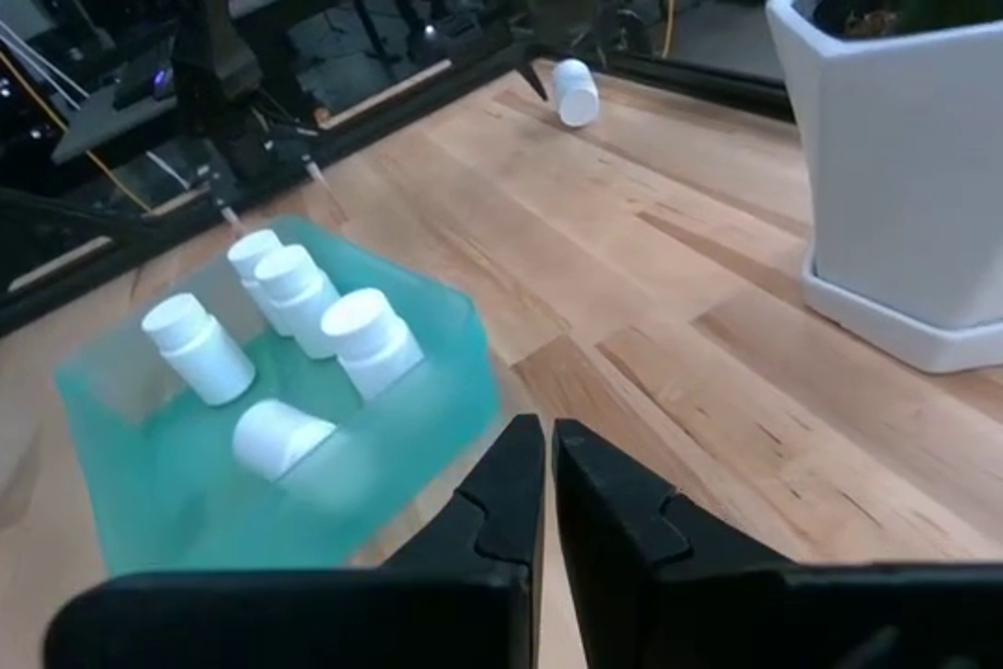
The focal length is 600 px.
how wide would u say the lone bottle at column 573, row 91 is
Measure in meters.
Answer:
0.040 m
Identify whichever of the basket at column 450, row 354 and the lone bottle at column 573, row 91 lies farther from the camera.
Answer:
The lone bottle
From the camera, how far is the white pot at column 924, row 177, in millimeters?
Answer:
201 mm
